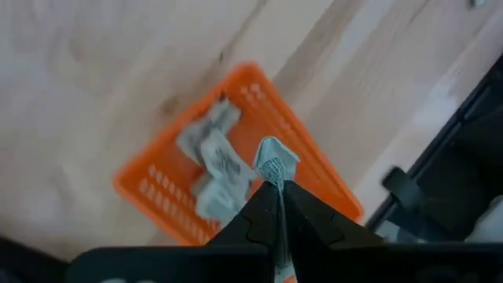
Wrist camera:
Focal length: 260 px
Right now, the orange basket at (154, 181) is 10.8 centimeters from the gripper tips.
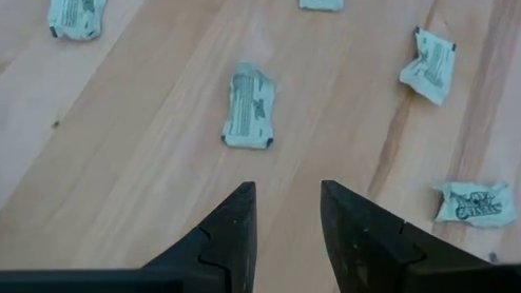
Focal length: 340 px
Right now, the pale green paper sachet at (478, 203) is 16.9 centimeters from the gripper tips.
